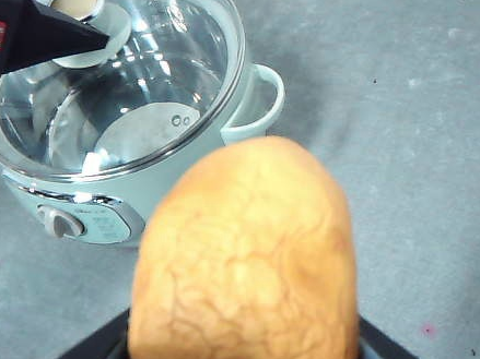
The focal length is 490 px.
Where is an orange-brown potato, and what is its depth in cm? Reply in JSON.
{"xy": [243, 331], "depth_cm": 8.7}
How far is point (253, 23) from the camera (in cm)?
60.3
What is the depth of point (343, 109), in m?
0.524
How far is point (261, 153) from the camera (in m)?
0.109
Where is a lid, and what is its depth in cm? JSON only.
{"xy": [112, 109], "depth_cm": 52.3}
